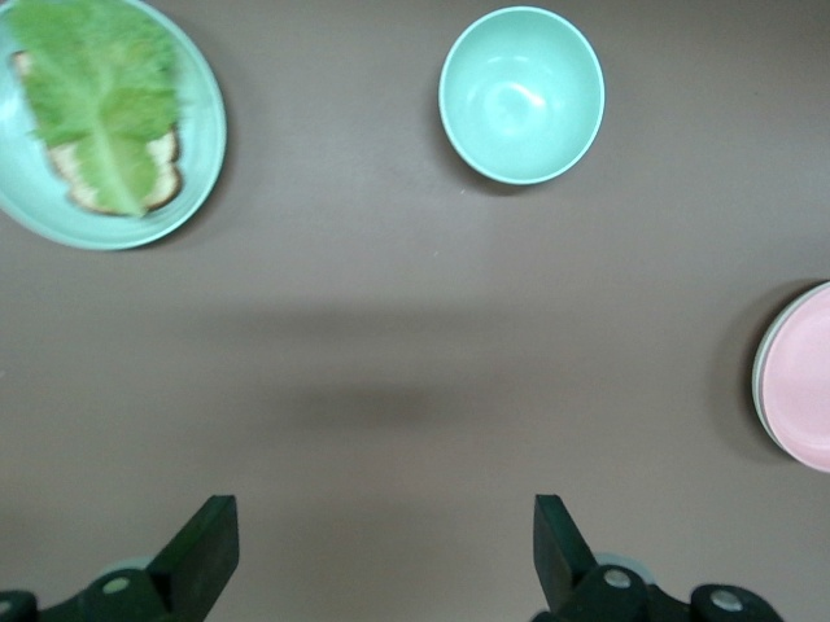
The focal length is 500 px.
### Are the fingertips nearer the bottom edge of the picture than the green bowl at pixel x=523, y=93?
yes

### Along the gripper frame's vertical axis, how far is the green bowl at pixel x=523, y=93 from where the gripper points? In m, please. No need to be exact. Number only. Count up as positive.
+0.23

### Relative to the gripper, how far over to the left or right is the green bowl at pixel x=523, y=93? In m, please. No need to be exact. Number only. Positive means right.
+0.10

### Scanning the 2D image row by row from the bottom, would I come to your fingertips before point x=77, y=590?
no

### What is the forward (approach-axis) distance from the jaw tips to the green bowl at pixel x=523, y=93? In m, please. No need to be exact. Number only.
0.30

